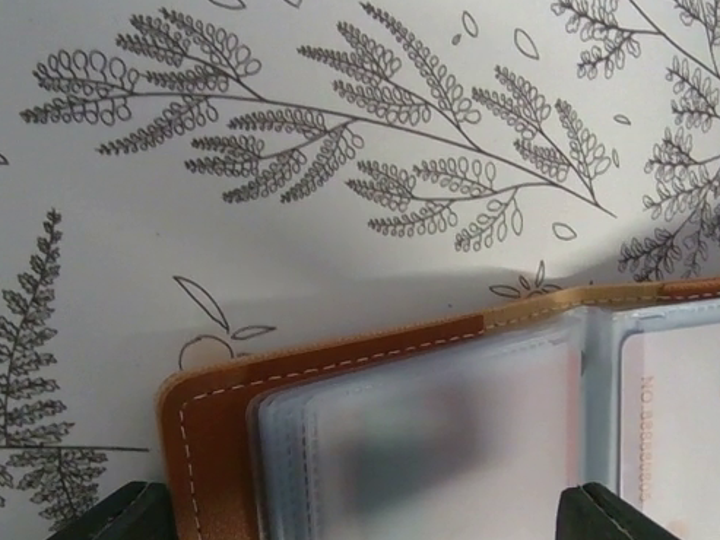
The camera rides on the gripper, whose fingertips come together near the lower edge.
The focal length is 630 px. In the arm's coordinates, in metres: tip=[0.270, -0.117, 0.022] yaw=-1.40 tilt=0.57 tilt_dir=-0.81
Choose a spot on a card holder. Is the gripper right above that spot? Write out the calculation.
Card holder: pixel (247, 431)
Where the gripper would land: (343, 496)
Offset right in the image ≈ -0.015 m
Offset up in the image ≈ 0.014 m
Image right, in the arm's axes = (cos(yaw), sin(yaw)) = (cos(-1.40), sin(-1.40)) = (0.170, -0.985)
Image up, in the arm's axes = (-sin(yaw), cos(yaw)) = (0.985, 0.170)
Move = offset right × image right + offset up × image up = -0.015 × (0.170, -0.985) + 0.014 × (0.985, 0.170) = (0.011, 0.017) m
Target = tip + move = (0.270, -0.117) + (0.011, 0.017) = (0.281, -0.100) m
Distance to move = √(0.011² + 0.017²) = 0.02025 m
Lined up (within 0.02 m)? 0.02025 ≥ 0.02, so no
